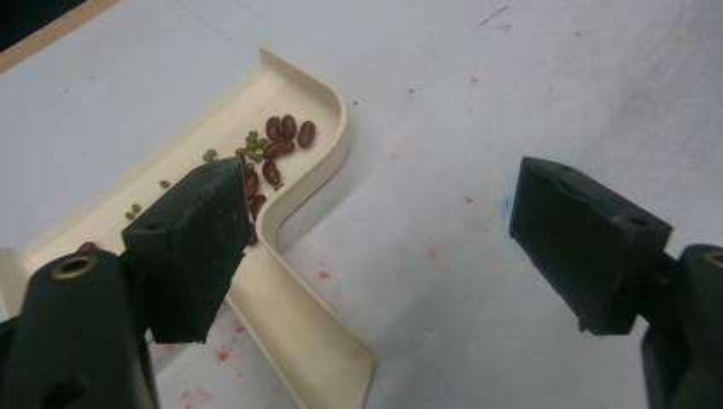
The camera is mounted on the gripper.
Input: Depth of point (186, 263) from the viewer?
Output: I'd say 73 millimeters.
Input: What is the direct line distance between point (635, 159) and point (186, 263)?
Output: roughly 171 millimeters
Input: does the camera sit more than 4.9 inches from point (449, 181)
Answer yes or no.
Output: Yes
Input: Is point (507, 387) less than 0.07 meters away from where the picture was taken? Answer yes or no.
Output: No
